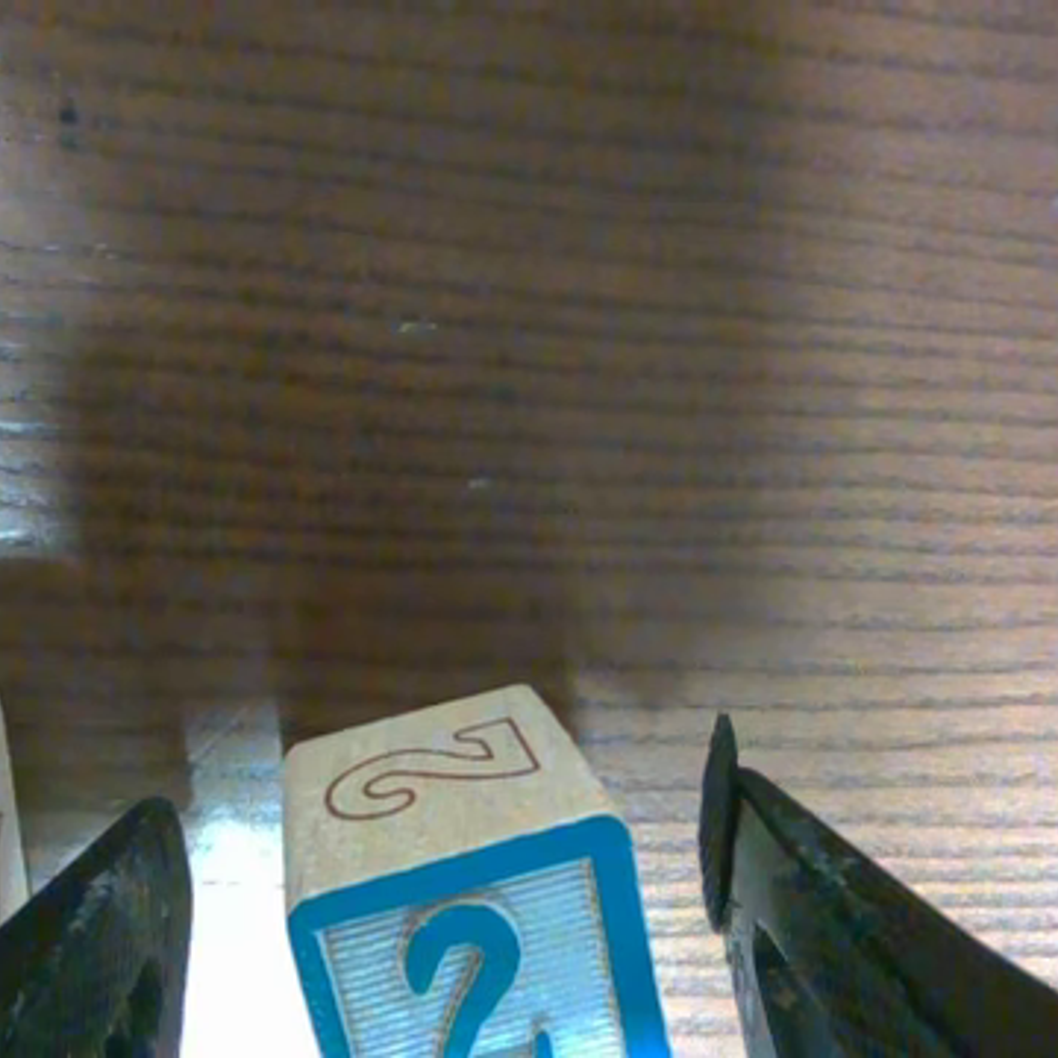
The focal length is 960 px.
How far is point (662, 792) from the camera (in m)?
0.114
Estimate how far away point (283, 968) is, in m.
0.110
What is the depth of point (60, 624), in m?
0.098
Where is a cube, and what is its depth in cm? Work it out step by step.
Position in the image: (468, 924)
Endpoints: (288, 925), (632, 863)
Span in the image = sqrt((632 - 288)^2 + (925 - 863)^2) = 350 px
Physical span ≈ 2.9 cm
Depth = focal length * physical span / span in the image = 960 * 2.9 / 350 = 8.0 cm
